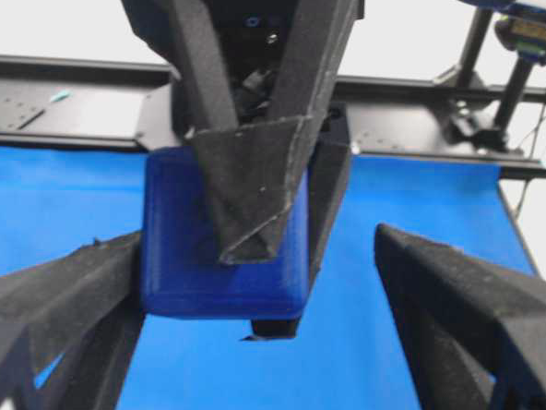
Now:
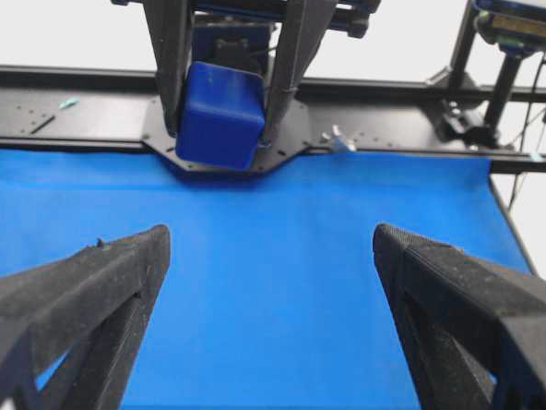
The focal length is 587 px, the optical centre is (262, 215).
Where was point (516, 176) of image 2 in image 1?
[525, 183]
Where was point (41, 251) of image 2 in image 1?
[26, 257]
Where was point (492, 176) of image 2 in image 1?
[501, 182]
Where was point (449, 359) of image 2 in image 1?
on the gripper
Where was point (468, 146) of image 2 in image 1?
[476, 149]
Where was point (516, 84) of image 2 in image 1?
[530, 85]
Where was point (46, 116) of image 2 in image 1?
[35, 110]
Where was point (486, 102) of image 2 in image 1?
[495, 102]
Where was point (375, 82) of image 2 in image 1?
[380, 79]
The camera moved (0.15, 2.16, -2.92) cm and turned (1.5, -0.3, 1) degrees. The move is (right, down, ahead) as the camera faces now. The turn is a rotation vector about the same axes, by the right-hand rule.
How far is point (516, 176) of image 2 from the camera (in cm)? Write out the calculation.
In image 1: (525, 183)
Lens distortion: small
Without the rotation = (525, 183) rotated by (-1.5, 0.3, -1) degrees = (528, 194)
Parallax in y = 194 - 176 = 18 px
Pixels from centre = 194 - 215 = -21 px
Depth = (focal length * move down - pixels from centre * move ahead) / parallax = (587 * 2.16 - (-21) * (-2.92)) / 18 = (1267.92 - 61.32) / 18 = 1206.6 / 18 = 67.0 cm
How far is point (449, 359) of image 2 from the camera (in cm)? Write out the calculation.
In image 1: it moves with the camera, so can't triangulate
Depth by eye: about 12.9 cm
